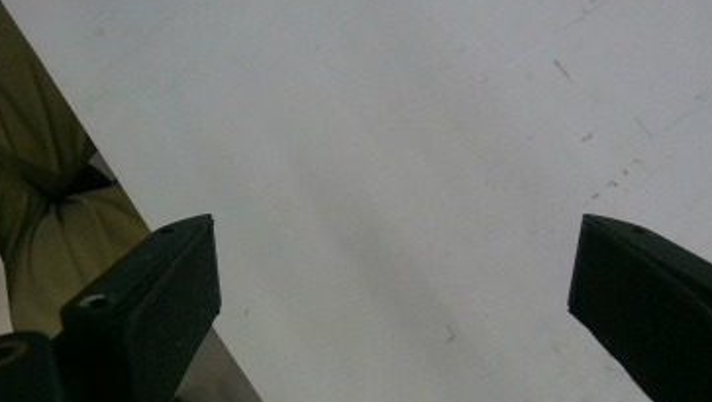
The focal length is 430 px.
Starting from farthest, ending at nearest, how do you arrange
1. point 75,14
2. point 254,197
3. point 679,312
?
point 75,14
point 254,197
point 679,312

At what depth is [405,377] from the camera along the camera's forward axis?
8.55 inches

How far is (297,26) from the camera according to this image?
0.822 ft

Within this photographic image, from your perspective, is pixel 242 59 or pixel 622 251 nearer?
pixel 622 251

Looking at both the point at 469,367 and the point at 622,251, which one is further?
the point at 469,367

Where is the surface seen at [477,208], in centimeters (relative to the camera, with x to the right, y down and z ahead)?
(6.5, 0.4, 22.7)

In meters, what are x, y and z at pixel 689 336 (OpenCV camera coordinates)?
(0.052, 0.021, 0.066)

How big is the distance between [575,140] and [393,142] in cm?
9.7

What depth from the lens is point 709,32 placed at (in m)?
0.23

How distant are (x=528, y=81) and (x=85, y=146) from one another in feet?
1.49

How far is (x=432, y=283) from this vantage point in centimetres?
22.3

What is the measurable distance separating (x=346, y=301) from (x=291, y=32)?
0.515ft

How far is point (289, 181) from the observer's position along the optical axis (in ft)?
0.78

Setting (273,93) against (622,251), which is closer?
(622,251)

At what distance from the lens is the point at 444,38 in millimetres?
243

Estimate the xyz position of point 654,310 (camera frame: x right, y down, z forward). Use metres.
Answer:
(0.052, 0.019, 0.073)

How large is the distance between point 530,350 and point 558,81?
5.68 inches

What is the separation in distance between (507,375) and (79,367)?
0.20 m

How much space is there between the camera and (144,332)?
6.5 cm

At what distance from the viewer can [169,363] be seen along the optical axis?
0.240ft

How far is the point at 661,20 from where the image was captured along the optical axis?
23.5 centimetres

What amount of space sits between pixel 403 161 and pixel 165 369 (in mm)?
180

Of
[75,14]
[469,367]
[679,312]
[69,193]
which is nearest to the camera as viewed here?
[679,312]
